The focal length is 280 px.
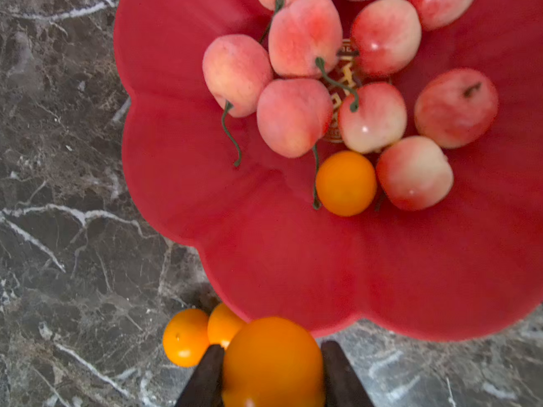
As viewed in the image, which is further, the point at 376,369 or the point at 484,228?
the point at 376,369

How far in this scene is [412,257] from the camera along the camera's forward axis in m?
0.139

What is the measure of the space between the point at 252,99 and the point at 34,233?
0.772ft

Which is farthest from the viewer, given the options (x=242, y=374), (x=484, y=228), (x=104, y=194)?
(x=104, y=194)

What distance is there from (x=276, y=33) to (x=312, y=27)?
20 mm

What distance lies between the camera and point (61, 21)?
0.242 m

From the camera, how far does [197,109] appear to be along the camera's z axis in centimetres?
18.0

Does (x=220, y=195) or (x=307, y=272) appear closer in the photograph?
(x=307, y=272)

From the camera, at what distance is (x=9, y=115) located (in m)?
0.259

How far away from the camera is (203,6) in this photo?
0.173 m

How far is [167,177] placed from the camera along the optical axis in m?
0.167

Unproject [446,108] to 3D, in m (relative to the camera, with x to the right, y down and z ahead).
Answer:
(0.082, -0.041, 0.130)

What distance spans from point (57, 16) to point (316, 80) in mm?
248

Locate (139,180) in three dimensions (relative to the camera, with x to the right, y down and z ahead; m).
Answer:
(-0.076, -0.012, 0.160)

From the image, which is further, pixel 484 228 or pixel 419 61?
pixel 419 61

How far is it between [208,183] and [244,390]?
0.396ft

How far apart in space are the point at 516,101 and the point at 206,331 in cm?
20.7

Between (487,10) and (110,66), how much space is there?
258mm

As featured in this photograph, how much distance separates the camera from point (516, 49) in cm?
13.3

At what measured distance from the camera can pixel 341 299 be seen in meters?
0.134

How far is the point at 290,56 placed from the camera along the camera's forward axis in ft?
0.485

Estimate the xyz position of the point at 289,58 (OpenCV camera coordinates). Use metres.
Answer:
(0.009, -0.073, 0.148)

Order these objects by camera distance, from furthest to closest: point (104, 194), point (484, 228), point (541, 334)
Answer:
1. point (104, 194)
2. point (541, 334)
3. point (484, 228)
